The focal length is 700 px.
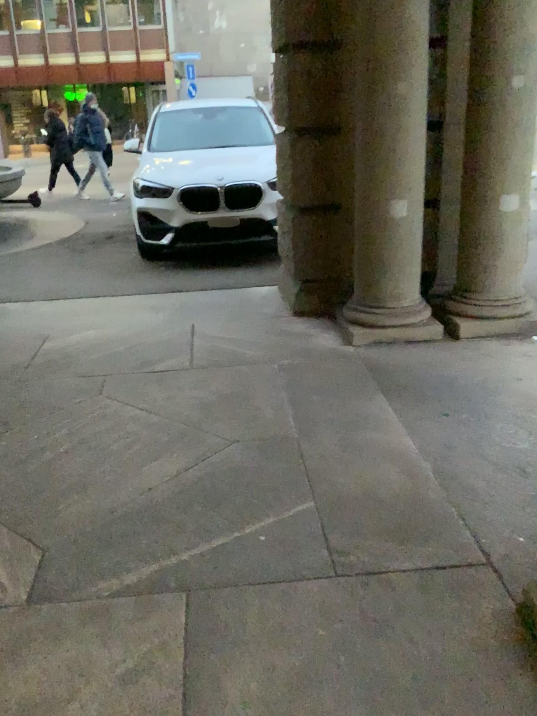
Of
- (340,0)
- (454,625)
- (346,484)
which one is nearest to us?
(454,625)

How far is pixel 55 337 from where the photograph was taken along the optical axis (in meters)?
4.63

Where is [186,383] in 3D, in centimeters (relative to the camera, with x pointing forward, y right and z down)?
(383, -45, 14)

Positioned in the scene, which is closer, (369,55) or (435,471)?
(435,471)

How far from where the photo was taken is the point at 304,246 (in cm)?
489

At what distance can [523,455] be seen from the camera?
2.95 m

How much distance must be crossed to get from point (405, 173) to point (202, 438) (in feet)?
6.70

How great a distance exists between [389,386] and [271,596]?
175 cm

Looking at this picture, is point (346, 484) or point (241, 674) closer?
point (241, 674)

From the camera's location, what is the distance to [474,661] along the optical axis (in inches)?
74.6

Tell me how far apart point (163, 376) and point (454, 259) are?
87.7 inches

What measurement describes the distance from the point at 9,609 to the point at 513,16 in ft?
12.6

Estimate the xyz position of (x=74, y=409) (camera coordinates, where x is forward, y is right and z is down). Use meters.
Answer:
(3.56, -0.99, 0.26)

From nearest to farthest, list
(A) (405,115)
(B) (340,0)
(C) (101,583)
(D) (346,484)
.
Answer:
(C) (101,583) < (D) (346,484) < (A) (405,115) < (B) (340,0)

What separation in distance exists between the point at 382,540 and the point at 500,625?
1.67 ft

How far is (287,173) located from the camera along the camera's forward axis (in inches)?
186

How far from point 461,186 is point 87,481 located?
2920 mm

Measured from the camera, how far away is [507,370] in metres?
3.85

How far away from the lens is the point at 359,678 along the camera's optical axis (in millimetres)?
1858

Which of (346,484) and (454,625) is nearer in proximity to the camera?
(454,625)

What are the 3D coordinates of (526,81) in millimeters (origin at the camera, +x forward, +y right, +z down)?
(3939, 1465, -1565)

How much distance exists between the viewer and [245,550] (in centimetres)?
240

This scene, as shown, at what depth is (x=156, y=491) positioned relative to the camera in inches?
109
